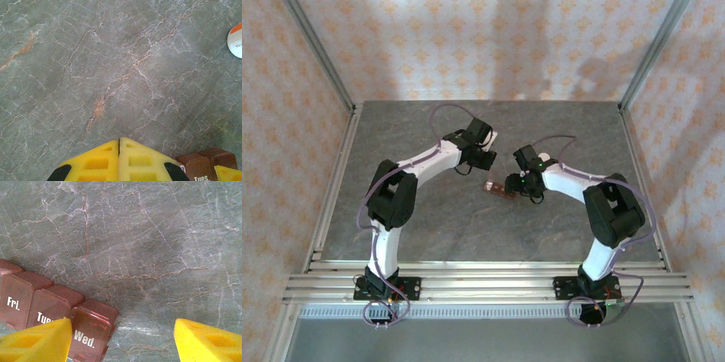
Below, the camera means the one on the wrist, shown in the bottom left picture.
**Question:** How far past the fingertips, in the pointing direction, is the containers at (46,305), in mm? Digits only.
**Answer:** 8

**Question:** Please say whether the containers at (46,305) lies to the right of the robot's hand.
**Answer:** no

